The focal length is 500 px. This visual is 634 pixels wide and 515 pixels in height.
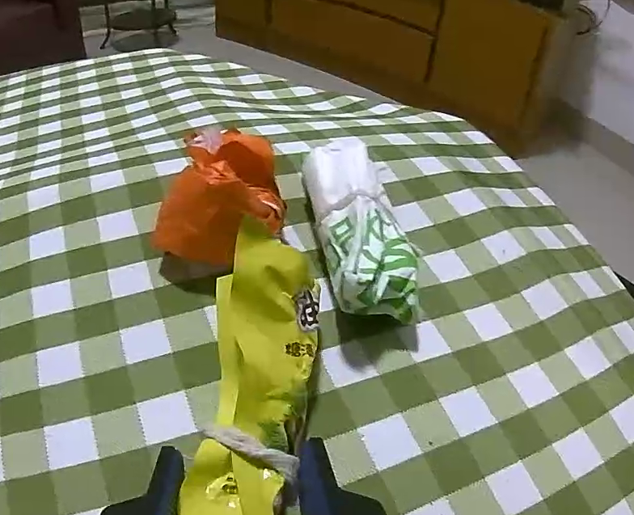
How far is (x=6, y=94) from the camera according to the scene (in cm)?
31.1

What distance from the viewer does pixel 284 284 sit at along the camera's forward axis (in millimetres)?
128

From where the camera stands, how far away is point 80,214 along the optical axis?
182 mm

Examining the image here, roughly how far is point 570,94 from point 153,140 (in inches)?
73.94

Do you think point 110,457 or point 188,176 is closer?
point 110,457

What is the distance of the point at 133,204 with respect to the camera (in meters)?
0.189

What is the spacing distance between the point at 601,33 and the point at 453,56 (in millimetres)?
656

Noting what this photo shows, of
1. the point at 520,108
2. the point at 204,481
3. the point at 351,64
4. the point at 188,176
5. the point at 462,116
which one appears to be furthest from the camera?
the point at 351,64

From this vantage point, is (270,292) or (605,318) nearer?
(270,292)

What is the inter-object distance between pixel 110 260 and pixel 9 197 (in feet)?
0.215

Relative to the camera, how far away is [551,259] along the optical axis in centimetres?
19.2

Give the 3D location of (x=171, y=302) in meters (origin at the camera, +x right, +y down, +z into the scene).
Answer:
(-0.048, 0.015, 0.159)

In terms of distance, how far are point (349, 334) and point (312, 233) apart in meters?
0.047

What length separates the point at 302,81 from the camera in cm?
166.2

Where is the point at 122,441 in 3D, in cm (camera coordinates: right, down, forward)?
(-5.2, 4.9, 12.1)

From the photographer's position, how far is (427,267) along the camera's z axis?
185 mm

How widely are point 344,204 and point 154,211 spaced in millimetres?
75

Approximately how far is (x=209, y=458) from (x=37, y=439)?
0.055m

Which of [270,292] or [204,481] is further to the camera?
[270,292]

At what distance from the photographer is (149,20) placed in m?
1.803

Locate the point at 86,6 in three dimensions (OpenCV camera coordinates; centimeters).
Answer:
(-90.1, -109.8, 173.7)

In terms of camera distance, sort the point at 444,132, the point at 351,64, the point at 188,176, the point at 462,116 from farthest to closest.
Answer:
the point at 351,64 → the point at 462,116 → the point at 444,132 → the point at 188,176

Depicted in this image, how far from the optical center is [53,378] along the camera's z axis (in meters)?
0.131
